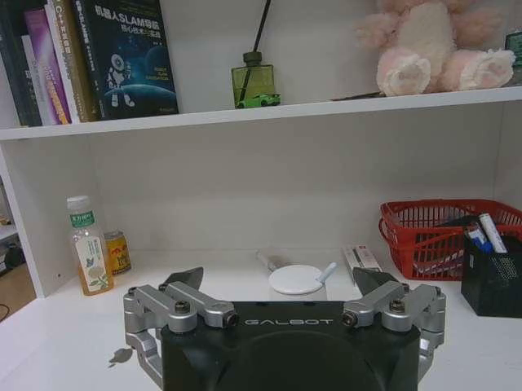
Q: i need the depth for the small bottle at (87, 242)
Measure in centimetres. Format: JSON
A: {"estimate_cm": 61.7}
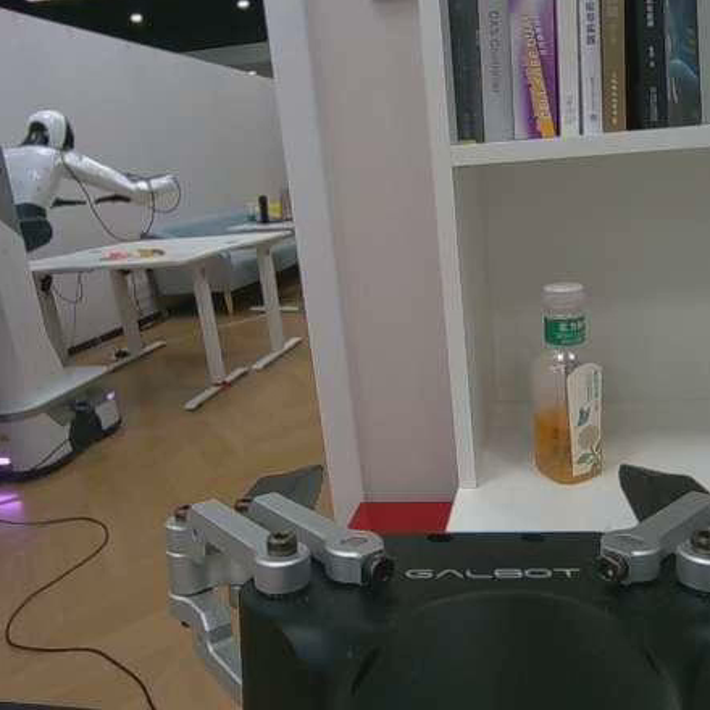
Q: i need the depth for the small juice bottle
Measure in centimetres. Format: JSON
A: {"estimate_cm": 61.0}
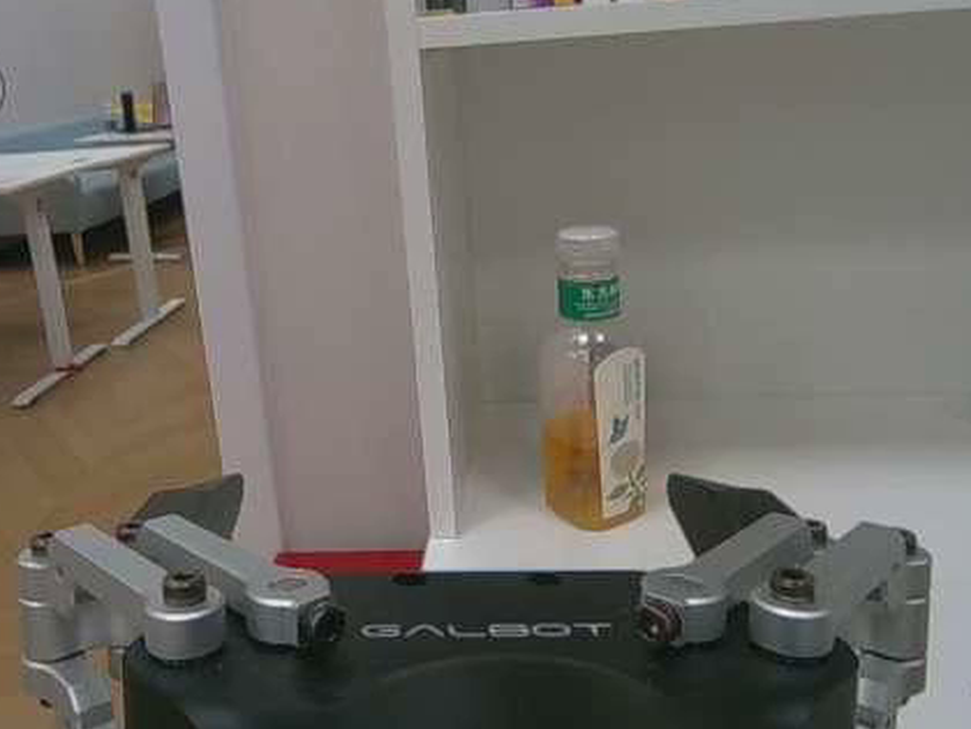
Q: i need the depth for the small bottle at (588, 364)
Measure in centimetres. Format: JSON
A: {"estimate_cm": 57.7}
